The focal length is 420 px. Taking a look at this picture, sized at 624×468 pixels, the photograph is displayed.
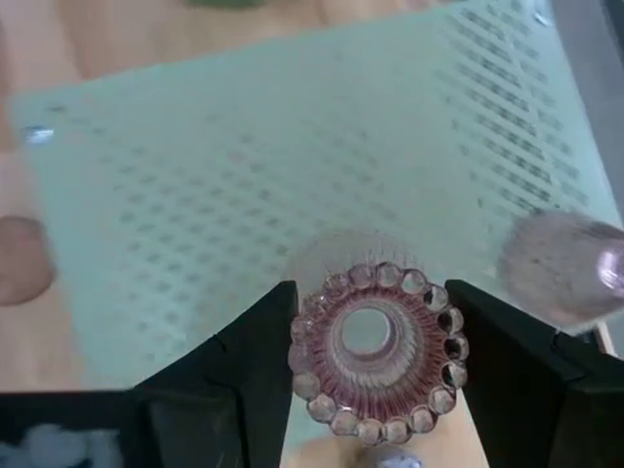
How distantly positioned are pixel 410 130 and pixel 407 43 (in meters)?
0.05

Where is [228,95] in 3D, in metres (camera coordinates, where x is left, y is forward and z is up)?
(0.046, 0.235, 0.076)

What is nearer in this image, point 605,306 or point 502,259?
point 605,306

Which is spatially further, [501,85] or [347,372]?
[501,85]

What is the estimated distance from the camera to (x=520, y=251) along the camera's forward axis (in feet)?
0.80

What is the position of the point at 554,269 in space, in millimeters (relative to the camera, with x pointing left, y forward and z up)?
(-132, 220, -19)

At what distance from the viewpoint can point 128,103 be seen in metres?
0.23

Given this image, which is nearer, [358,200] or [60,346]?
[358,200]

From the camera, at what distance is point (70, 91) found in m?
0.23

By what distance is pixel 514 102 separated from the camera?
10.01 inches

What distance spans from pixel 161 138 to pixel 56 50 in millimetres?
216

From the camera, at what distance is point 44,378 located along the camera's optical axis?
0.34 meters

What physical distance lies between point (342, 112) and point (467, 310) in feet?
0.59

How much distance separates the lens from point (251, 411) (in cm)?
6.6

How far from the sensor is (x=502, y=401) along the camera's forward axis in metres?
0.07

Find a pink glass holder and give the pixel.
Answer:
(373,345)

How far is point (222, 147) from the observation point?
0.762 ft

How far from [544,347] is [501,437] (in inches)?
0.84
